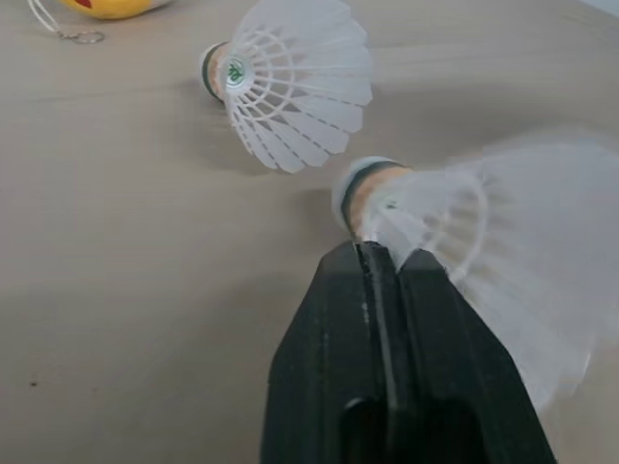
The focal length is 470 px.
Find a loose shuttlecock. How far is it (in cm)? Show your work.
Position in the image: (295, 77)
Edges: (252, 8), (344, 150)
Size in pixels = sqrt((344 - 252)**2 + (150 - 8)**2) = 169 px
True size ~ 6.1 cm
Depth = focal length * true size / size in pixels = 470 * 6.1 / 169 = 17.0 cm
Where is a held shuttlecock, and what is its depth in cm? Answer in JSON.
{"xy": [509, 249], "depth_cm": 11.5}
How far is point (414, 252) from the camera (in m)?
0.094
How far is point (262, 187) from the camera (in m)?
0.167
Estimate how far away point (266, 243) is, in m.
0.141
